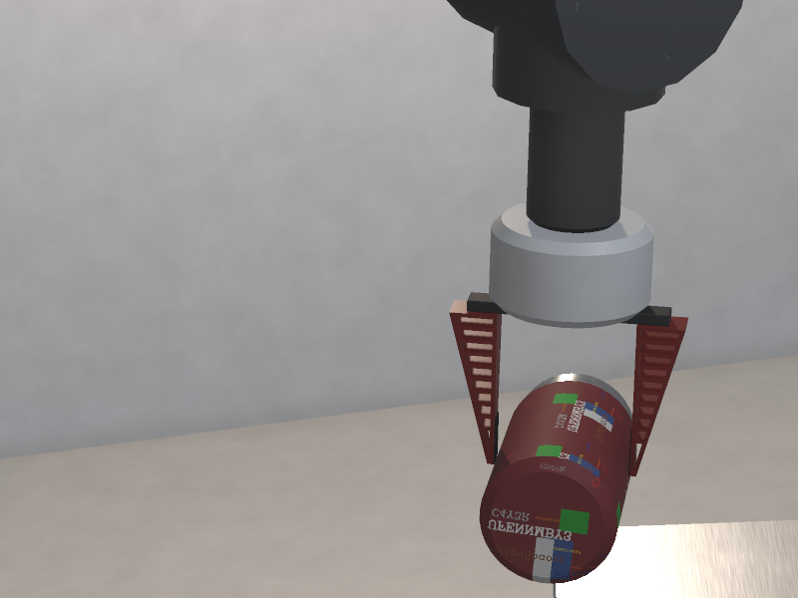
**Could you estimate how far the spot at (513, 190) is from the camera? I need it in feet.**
13.2 feet.

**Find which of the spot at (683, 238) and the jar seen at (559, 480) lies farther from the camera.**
The spot at (683, 238).

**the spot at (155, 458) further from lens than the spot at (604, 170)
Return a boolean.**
True

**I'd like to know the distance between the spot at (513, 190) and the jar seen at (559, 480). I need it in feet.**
8.7 feet.

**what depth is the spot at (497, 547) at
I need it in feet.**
4.5 feet.

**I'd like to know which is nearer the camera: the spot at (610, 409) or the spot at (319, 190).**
The spot at (610, 409).

